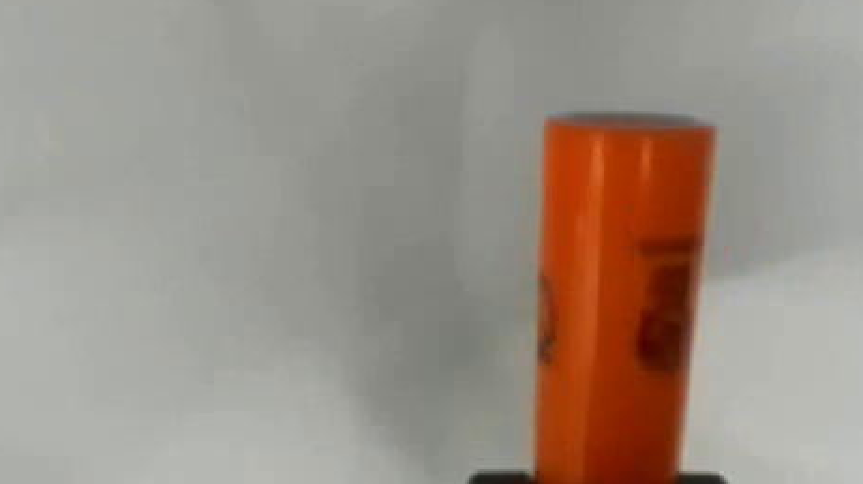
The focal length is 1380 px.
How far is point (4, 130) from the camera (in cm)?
24.5
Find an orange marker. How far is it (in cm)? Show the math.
Position in the image: (621, 160)
Endpoints: (535, 411), (681, 425)
Size in the image = sqrt((681 - 535)^2 + (425 - 411)^2) = 147 px
Actual size ≈ 1.7 cm
Distance = focal length * actual size / size in the image = 1380 * 1.7 / 147 = 16.0 cm
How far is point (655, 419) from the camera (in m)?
0.158
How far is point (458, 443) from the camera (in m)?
0.259
